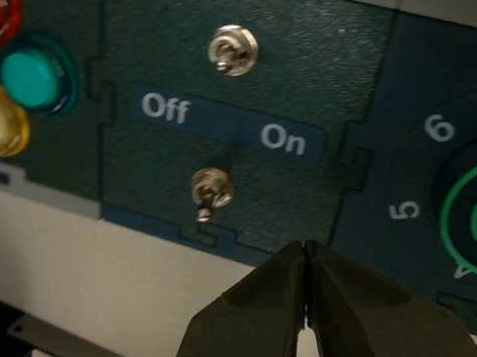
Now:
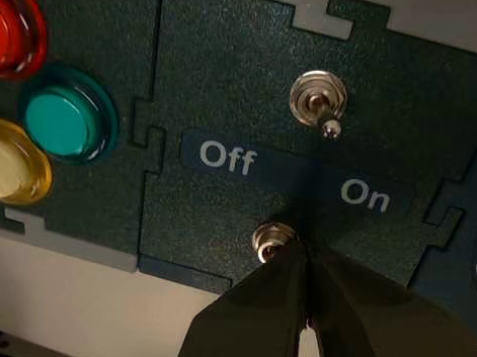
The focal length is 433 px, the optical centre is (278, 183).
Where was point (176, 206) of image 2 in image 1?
[128, 155]
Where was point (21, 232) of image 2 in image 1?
[7, 183]
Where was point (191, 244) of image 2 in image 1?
[143, 191]
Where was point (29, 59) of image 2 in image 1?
[6, 26]
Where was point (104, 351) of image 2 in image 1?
[103, 327]
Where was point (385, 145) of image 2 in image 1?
[294, 90]
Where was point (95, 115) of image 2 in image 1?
[58, 73]
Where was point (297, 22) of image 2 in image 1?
out of view
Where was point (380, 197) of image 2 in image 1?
[296, 140]
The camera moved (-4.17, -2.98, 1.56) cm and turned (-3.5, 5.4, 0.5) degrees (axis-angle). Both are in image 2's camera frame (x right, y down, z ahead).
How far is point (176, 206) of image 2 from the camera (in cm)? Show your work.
Same point in image 1: (128, 155)
Lens distortion: small
Without the rotation = (128, 155) rotated by (3.5, -5.4, -0.5) degrees = (79, 128)
Parallax in x = 79 - 176 = -97 px
Pixels from centre = 79 - 278 = -199 px
Depth = (focal length * move right - pixels from centre * move ahead) / parallax = (433 * (-4.17) - (-199) * 1.56) / (-97) = (-1805.61 - (-310.44)) / (-97) = -1495.17 / (-97) = 15.4 cm
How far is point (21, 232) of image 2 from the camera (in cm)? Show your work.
Same point in image 1: (7, 183)
Lens distortion: small
Without the rotation = (7, 183) rotated by (3.5, -5.4, -0.5) degrees = (-54, 158)
Parallax in x = -54 - 21 = -75 px
Pixels from centre = -54 - 278 = -332 px
Depth = (focal length * move right - pixels from centre * move ahead) / parallax = (433 * (-4.17) - (-332) * 1.56) / (-75) = (-1805.61 - (-517.92)) / (-75) = -1287.69 / (-75) = 17.2 cm
